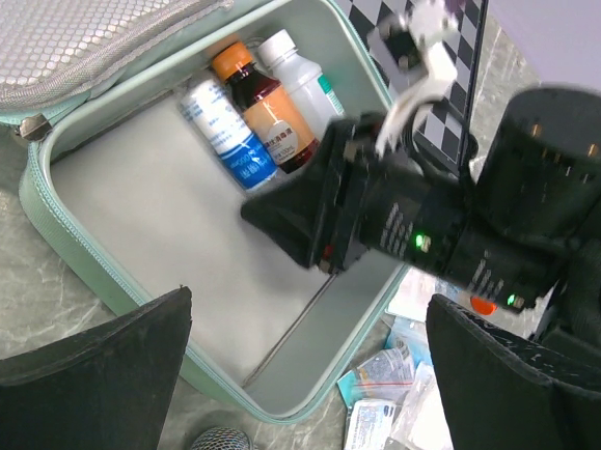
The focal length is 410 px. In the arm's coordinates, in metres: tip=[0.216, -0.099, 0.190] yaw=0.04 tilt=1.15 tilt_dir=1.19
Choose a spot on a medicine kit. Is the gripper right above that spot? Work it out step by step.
Medicine kit: pixel (125, 191)
Where the gripper would land: (146, 294)
Error right in the picture ≈ -0.018 m
Error up in the picture ≈ 0.069 m
Picture right, in the arm's axes = (cos(yaw), sin(yaw)) = (cos(0.04), sin(0.04)) = (0.999, 0.040)
Picture up, in the arm's axes = (-sin(yaw), cos(yaw)) = (-0.040, 0.999)
Move = error right × picture right + error up × picture up = -0.018 × (0.999, 0.040) + 0.069 × (-0.040, 0.999) = (-0.021, 0.068) m
Goal = tip + move = (0.216, -0.099) + (-0.021, 0.068) = (0.195, -0.031) m
Length of the move = √((-0.021)² + 0.068²) = 0.071 m
Lined up (within 0.02 m)? 0.071 ≥ 0.02, so no
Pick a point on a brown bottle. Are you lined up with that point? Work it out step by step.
Brown bottle: pixel (273, 116)
Where the gripper would land: (146, 294)
Error right in the picture ≈ 0.069 m
Error up in the picture ≈ 0.133 m
Picture right, in the arm's axes = (cos(yaw), sin(yaw)) = (cos(0.04), sin(0.04)) = (0.999, 0.040)
Picture up, in the arm's axes = (-sin(yaw), cos(yaw)) = (-0.040, 0.999)
Move = error right × picture right + error up × picture up = 0.069 × (0.999, 0.040) + 0.133 × (-0.040, 0.999) = (0.064, 0.136) m
Goal = tip + move = (0.216, -0.099) + (0.064, 0.136) = (0.280, 0.037) m
Length of the move = √(0.064² + 0.136²) = 0.150 m
Lined up (within 0.02 m)? 0.150 ≥ 0.02, so no
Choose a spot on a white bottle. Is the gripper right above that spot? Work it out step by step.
White bottle: pixel (298, 73)
Where the gripper would land: (146, 294)
Error right in the picture ≈ 0.092 m
Error up in the picture ≈ 0.177 m
Picture right, in the arm's axes = (cos(yaw), sin(yaw)) = (cos(0.04), sin(0.04)) = (0.999, 0.040)
Picture up, in the arm's axes = (-sin(yaw), cos(yaw)) = (-0.040, 0.999)
Move = error right × picture right + error up × picture up = 0.092 × (0.999, 0.040) + 0.177 × (-0.040, 0.999) = (0.085, 0.181) m
Goal = tip + move = (0.216, -0.099) + (0.085, 0.181) = (0.301, 0.082) m
Length of the move = √(0.085² + 0.181²) = 0.200 m
Lined up (within 0.02 m)? 0.200 ≥ 0.02, so no
